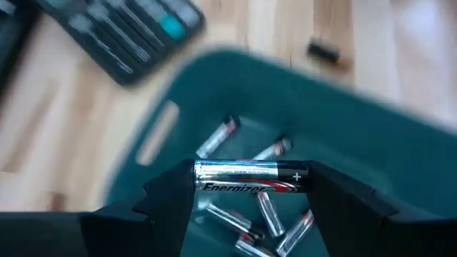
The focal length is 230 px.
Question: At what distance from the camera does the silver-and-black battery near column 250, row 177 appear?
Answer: about 0.096 m

